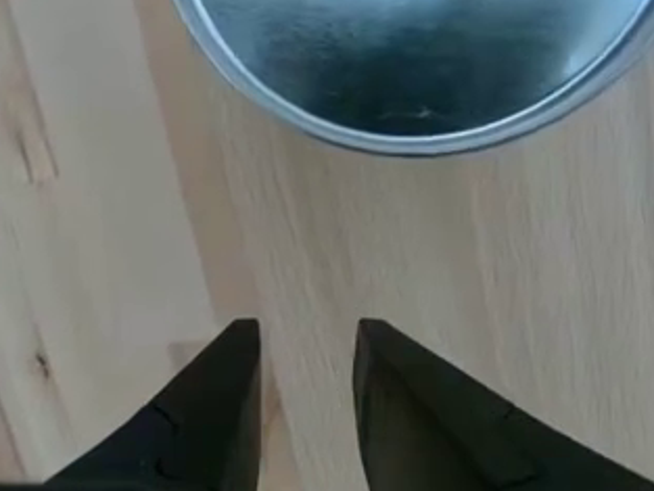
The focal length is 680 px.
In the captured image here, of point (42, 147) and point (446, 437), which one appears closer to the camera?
point (446, 437)

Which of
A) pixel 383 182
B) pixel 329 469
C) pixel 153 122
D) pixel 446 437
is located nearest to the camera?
pixel 446 437

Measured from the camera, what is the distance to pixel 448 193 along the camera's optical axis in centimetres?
18.8

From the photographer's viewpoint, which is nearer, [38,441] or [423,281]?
[423,281]

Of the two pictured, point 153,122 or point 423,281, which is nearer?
point 423,281

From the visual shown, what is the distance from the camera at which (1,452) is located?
0.880ft

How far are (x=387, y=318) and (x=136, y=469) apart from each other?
0.14m

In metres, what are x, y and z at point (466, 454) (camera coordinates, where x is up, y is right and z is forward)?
(-0.020, 0.013, 0.067)

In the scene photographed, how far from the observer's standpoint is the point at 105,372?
25.7 centimetres

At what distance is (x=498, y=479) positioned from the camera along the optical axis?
2.46 inches

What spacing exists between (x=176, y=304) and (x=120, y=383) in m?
0.04

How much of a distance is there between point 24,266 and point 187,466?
0.21 meters

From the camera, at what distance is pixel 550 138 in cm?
18.3

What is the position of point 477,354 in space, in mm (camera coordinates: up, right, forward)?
(-31, 42, 199)

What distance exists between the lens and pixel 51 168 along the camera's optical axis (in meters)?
0.24

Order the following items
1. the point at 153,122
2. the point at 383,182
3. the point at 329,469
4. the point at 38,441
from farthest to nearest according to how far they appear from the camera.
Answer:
the point at 38,441
the point at 153,122
the point at 329,469
the point at 383,182

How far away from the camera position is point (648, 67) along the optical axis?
17.7 centimetres

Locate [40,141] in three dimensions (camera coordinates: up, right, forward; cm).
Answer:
(3.8, -10.4, 23.5)

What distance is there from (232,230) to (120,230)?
0.04 meters

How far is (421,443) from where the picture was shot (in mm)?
77

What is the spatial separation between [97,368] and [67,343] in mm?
15

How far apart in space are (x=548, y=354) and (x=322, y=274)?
6.7cm

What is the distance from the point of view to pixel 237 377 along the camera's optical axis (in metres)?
0.08
